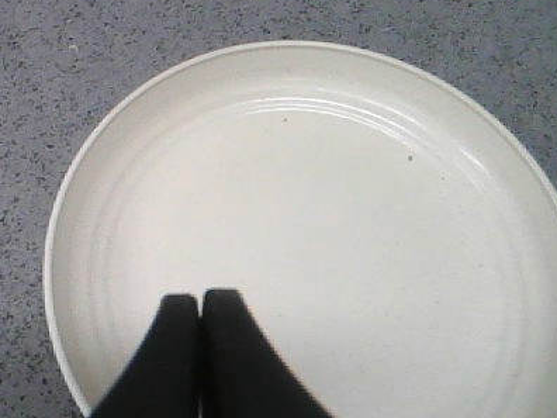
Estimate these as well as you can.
Q: distance between the point at 282,162 and the point at 390,133 in cm?
4.9
Q: distance between the point at 69,315 and the point at 367,201 in cm?
13.0
Q: distance between the point at 184,142 and the point at 35,334 in cm?
9.9
Please report the distance between the lens and the point at 282,162. In cm, please.
30.4
The point at 348,120 and the point at 69,315: which is further from the camera?
point at 348,120
i need the depth for the point at 184,142
In cm, please.
29.8
Which is farther from the spot the photo was taken from, the point at 390,133 or the point at 35,334?
point at 390,133
